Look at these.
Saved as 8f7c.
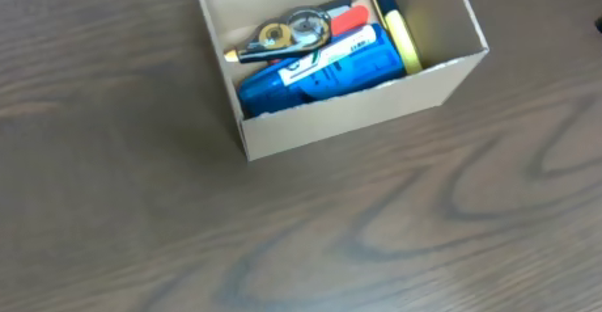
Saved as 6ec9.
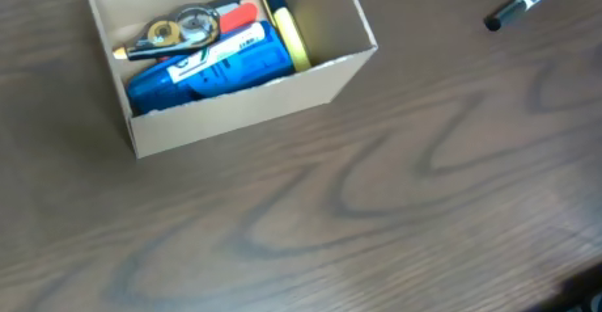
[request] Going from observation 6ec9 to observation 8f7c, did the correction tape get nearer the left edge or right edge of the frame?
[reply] right edge
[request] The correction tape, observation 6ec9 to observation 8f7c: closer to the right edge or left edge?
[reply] right edge
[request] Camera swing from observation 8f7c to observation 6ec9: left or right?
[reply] right
